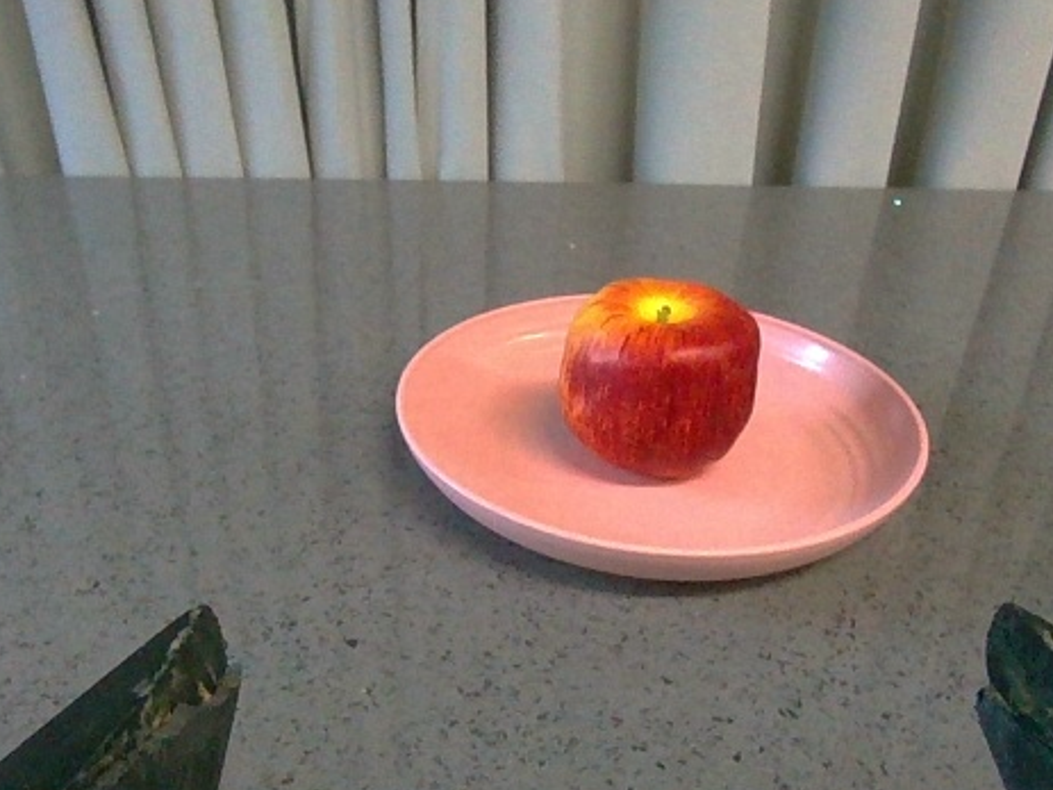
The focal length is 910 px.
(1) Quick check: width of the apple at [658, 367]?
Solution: 6.7 cm or so.
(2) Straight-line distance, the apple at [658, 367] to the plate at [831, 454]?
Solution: Roughly 9.6 cm in a straight line.
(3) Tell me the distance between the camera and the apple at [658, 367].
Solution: 29.7 cm from the camera.
